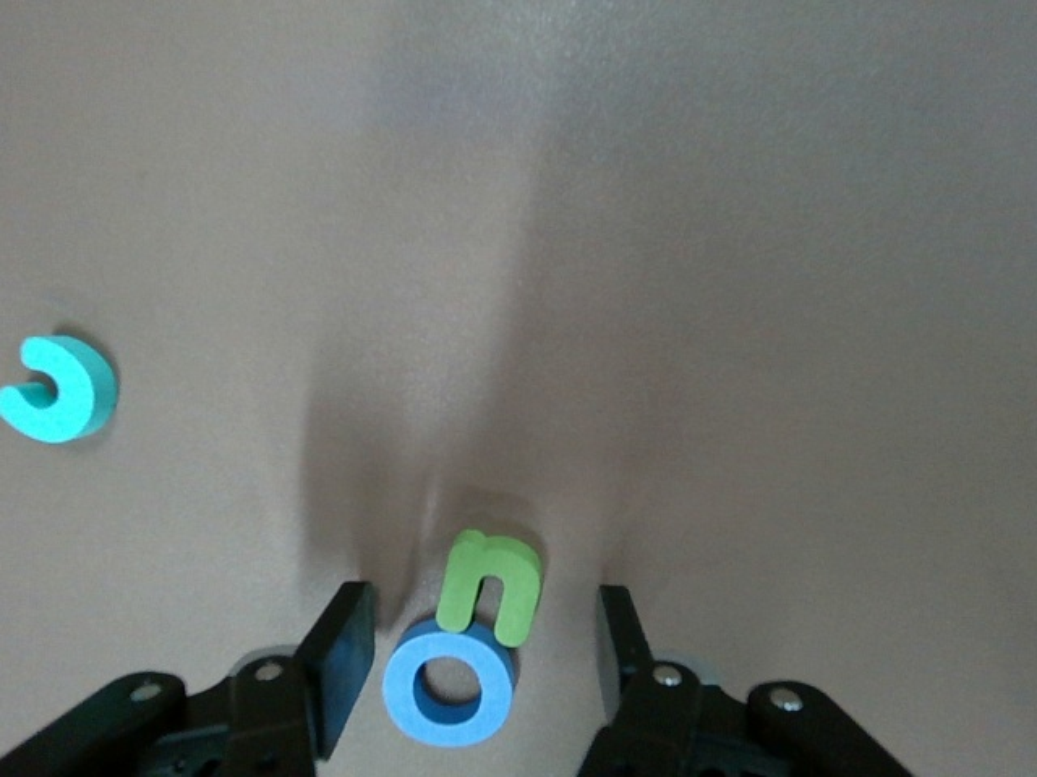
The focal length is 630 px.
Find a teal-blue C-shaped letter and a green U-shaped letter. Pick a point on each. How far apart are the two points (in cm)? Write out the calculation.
Teal-blue C-shaped letter: pixel (64, 386), depth ~ 14.7 cm
Green U-shaped letter: pixel (522, 604), depth ~ 15.1 cm
Offset in the image plane ~ 12.0 cm
Depth offset = 15.1 - 14.7 = 0.4 cm
Total distance = sqrt(offset in the image plane**2 + depth offset**2) = sqrt(12.0**2 + 0.4**2) = 12.0 cm
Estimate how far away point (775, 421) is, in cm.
14.7
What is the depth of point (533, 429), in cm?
15.1
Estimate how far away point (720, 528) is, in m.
0.152
